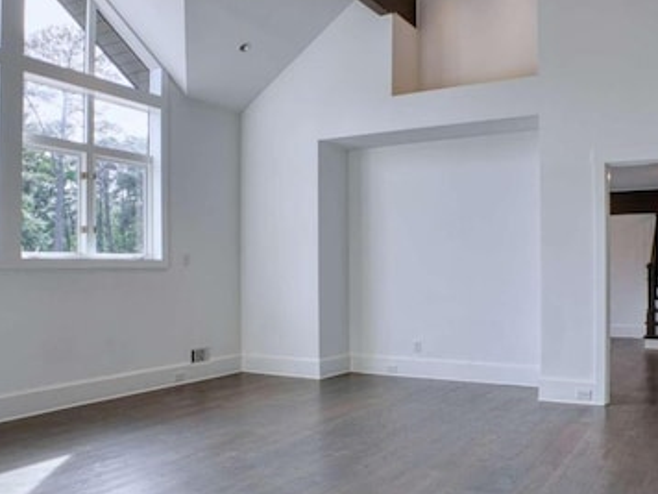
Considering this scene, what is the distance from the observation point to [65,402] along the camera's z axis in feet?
18.7

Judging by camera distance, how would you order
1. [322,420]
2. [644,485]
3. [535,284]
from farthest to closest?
[535,284]
[322,420]
[644,485]

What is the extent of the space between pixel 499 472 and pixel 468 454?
15.6 inches

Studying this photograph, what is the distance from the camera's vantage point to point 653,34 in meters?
4.95

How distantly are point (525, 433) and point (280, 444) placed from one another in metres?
1.74

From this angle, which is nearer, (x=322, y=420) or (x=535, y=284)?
(x=322, y=420)

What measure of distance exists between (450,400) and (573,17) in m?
3.55

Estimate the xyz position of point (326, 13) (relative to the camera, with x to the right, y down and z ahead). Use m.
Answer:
(0.00, -2.42, 6.69)

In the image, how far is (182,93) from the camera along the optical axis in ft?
22.5

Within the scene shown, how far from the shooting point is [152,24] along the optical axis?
20.4 feet

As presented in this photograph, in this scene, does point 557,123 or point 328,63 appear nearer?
point 557,123

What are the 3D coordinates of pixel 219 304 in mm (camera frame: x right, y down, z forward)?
(-1199, 649, 7204)

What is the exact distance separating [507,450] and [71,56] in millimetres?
4996

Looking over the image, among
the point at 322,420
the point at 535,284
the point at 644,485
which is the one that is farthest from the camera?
the point at 535,284

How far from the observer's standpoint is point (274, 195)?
23.7 feet

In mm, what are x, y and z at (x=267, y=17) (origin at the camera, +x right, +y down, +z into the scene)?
(-573, -2228, 6324)

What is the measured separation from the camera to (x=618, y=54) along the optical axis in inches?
201

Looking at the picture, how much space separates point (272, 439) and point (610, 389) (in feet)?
11.0

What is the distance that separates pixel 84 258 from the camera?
235 inches

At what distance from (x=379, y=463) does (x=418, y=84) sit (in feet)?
14.7

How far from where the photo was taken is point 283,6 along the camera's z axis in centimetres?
631

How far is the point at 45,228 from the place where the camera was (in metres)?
5.74

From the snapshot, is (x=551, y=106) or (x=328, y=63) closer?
(x=551, y=106)
